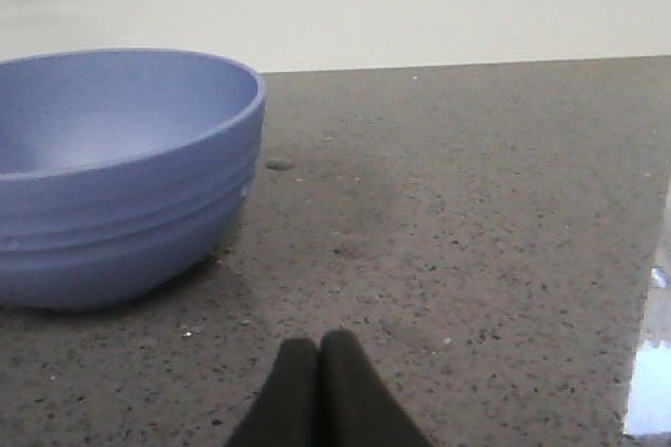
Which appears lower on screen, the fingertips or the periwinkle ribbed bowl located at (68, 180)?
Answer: The fingertips are lower in the picture.
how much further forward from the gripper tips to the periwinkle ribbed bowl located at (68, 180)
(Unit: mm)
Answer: About 94 mm.
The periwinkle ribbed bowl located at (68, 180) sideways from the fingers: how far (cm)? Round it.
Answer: 7 cm left to line up with the periwinkle ribbed bowl located at (68, 180).
